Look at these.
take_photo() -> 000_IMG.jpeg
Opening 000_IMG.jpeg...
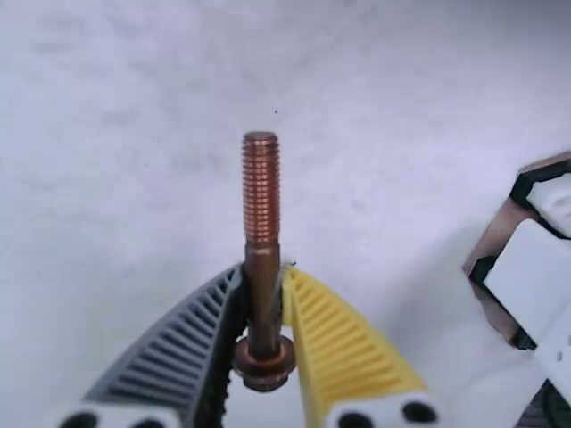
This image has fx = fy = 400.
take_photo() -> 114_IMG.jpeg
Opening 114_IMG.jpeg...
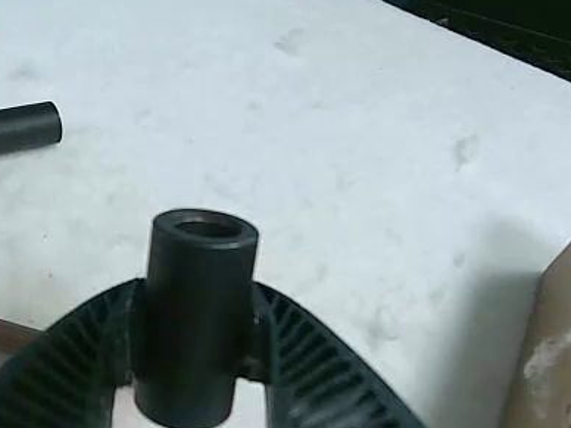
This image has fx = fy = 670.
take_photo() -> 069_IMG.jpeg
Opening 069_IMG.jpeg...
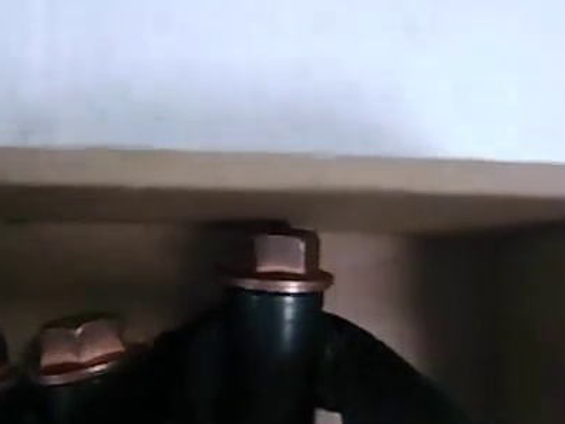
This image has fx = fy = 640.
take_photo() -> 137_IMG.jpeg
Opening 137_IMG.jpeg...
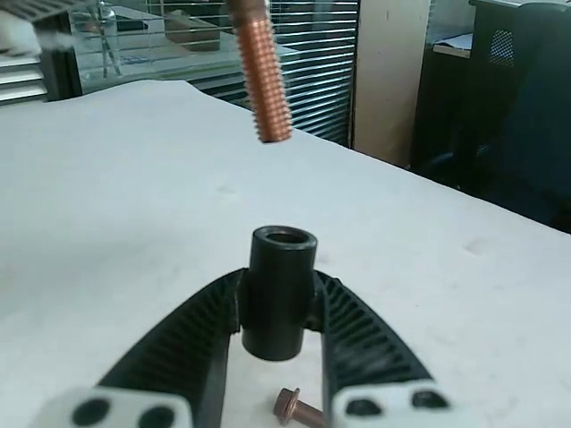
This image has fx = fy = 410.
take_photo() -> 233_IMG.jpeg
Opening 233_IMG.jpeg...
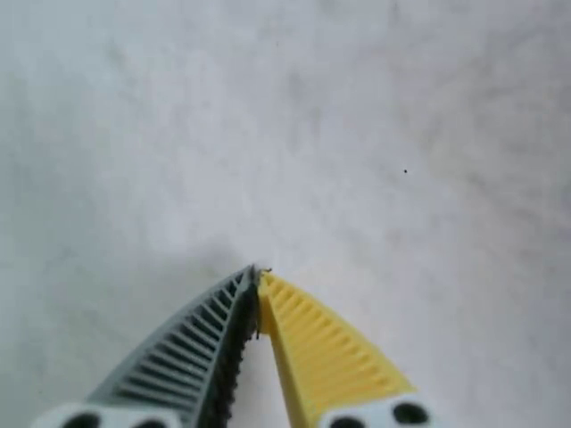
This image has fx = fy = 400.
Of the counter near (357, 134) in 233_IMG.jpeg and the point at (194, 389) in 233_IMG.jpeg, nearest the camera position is the point at (194, 389) in 233_IMG.jpeg.
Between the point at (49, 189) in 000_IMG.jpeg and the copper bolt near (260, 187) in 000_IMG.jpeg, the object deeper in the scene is the point at (49, 189) in 000_IMG.jpeg.
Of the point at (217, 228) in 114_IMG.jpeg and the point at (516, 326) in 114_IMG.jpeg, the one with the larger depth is the point at (516, 326) in 114_IMG.jpeg.
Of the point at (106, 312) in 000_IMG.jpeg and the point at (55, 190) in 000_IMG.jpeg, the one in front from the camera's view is the point at (55, 190) in 000_IMG.jpeg.
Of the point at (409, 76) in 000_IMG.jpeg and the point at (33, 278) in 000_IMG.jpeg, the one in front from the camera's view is the point at (409, 76) in 000_IMG.jpeg.
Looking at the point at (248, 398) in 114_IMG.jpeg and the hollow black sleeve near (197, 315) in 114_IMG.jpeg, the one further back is the point at (248, 398) in 114_IMG.jpeg.
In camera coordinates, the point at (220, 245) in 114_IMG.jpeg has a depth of 12 centimetres.
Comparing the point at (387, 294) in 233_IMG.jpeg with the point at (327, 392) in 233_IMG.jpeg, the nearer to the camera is the point at (327, 392) in 233_IMG.jpeg.
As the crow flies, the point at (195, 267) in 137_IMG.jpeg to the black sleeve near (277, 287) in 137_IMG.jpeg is 21 centimetres.
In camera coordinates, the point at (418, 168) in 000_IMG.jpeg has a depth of 20 centimetres.
